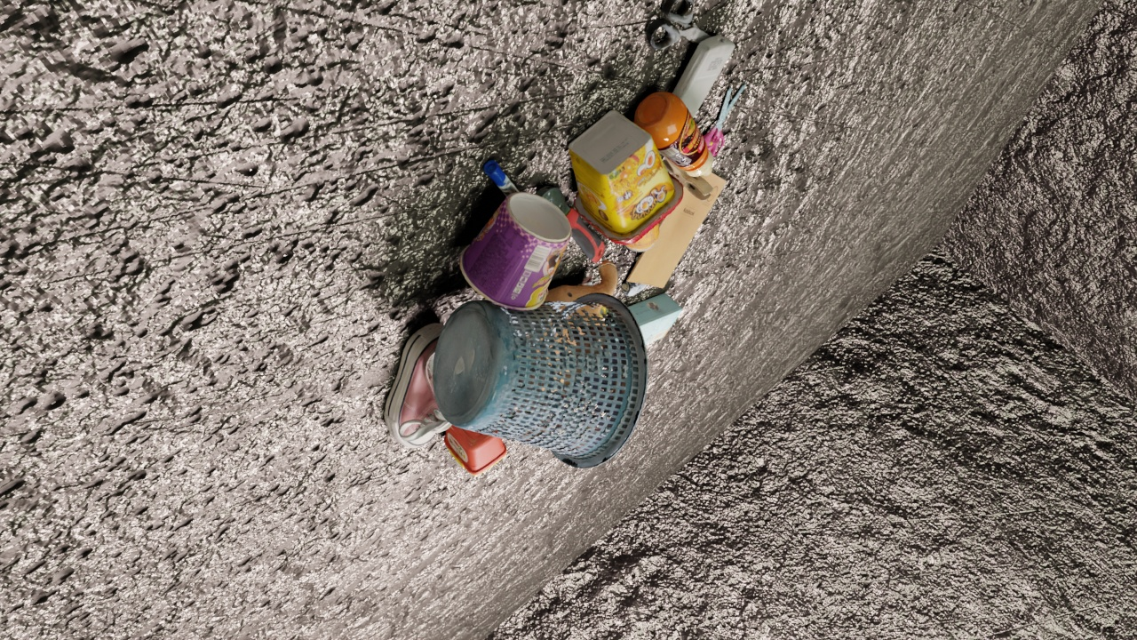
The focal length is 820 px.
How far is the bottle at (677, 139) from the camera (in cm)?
102.7
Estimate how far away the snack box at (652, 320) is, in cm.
150.2
